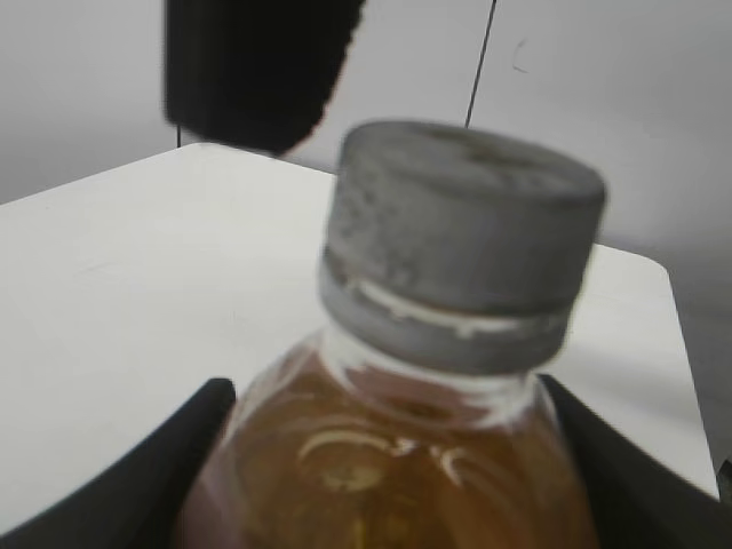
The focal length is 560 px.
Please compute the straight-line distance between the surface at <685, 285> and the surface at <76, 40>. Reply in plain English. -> Measured point to point, the surface at <685, 285> and the surface at <76, 40> are 729 millimeters apart.
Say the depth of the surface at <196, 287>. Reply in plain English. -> The surface at <196, 287> lies at roughly 426 millimeters from the camera.
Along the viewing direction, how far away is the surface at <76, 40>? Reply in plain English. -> From where the picture was taken, the surface at <76, 40> is about 608 millimeters away.
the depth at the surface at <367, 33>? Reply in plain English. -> The distance between the lens and the surface at <367, 33> is 657 millimeters.
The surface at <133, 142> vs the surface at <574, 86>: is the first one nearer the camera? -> No.
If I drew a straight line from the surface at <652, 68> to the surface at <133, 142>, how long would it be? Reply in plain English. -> distance from the surface at <652, 68> to the surface at <133, 142> is roughly 607 millimeters
